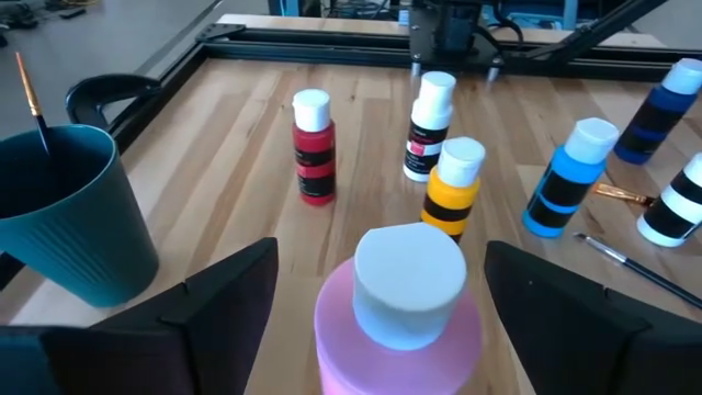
Distance, please: fingertips to the pink bottle seen at x=396, y=307. approximately 0.028 m
Distance, please: fingertips to the yellow bottle seen at x=454, y=181. approximately 0.131 m
